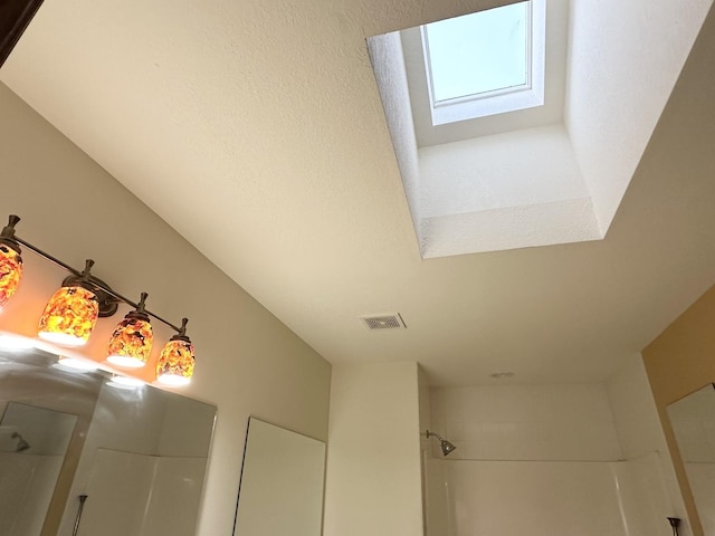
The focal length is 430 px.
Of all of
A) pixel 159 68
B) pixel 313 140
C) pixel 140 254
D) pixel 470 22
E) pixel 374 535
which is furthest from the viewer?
pixel 374 535

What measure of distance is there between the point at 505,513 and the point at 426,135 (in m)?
2.65

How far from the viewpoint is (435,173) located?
1.82 m

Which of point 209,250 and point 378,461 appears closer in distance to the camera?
point 209,250

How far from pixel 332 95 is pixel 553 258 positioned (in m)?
1.07

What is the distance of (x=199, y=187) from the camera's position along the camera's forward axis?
1312 millimetres

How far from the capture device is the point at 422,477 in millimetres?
2607

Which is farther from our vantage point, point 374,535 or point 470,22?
point 374,535

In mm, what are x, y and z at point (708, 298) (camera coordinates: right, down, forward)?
(1446, 126, 1783)

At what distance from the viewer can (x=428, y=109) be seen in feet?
5.83

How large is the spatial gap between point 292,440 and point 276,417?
8.6 inches

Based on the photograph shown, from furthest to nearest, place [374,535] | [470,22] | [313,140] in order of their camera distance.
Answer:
[374,535]
[470,22]
[313,140]

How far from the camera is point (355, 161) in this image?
3.96 feet

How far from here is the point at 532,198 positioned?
5.37 ft

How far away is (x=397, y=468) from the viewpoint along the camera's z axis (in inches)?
103

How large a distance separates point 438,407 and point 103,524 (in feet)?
8.80

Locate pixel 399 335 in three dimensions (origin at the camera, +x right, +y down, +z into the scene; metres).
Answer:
(0.23, 0.38, 2.42)

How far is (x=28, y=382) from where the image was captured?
984mm

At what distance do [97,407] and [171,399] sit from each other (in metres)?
0.29

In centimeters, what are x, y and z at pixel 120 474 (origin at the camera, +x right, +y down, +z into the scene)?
(-67, 58, 122)

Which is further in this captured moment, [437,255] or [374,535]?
[374,535]

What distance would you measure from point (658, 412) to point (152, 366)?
2468mm

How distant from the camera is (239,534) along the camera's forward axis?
173 cm
